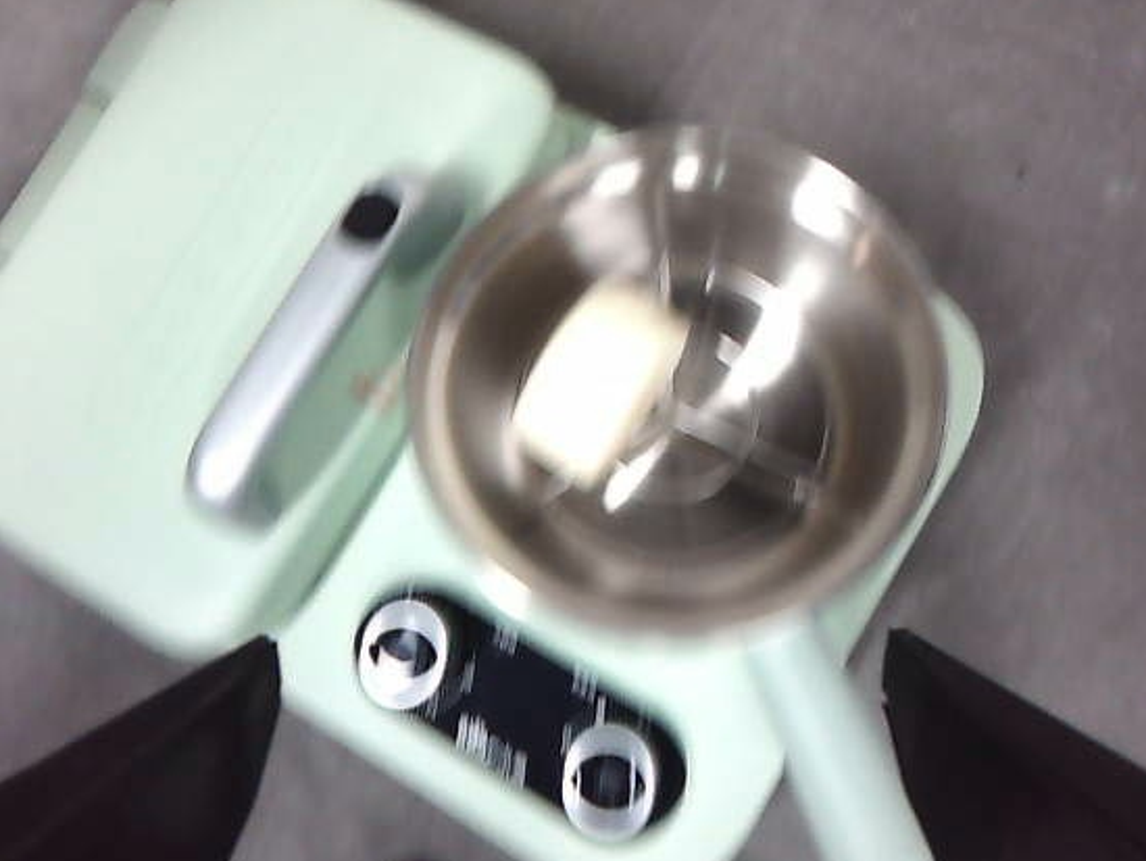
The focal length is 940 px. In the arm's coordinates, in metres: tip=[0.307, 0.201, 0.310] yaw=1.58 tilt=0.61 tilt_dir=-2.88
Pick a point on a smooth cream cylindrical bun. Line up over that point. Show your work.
Smooth cream cylindrical bun: at (609, 359)
Going straight down, the gripper lands at: (668, 656)
Error right in the picture ≈ -0.017 m
Error up in the picture ≈ 0.088 m
Picture right, in the arm's axes = (cos(yaw), sin(yaw)) = (cos(1.58), sin(1.58)) = (-0.009, 1.000)
Picture up, in the arm's axes = (-sin(yaw), cos(yaw)) = (-1.000, -0.009)
Move = error right · picture right + error up · picture up = -0.017 · (-0.009, 1.000) + 0.088 · (-1.000, -0.009) = (-0.088, -0.018) m
Target = tip + move = (0.307, 0.201) + (-0.088, -0.018) = (0.219, 0.183) m
Length of the move = √((-0.088)² + (-0.018)²) = 0.090 m
Lined up already (within 0.02 m)? 0.090 ≥ 0.02, so no
